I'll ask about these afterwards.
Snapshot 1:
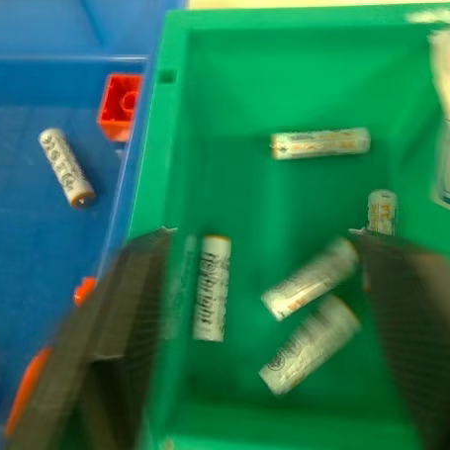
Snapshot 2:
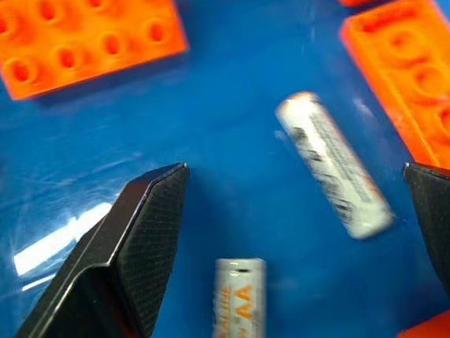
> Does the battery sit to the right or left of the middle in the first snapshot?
left
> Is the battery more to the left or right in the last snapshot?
right
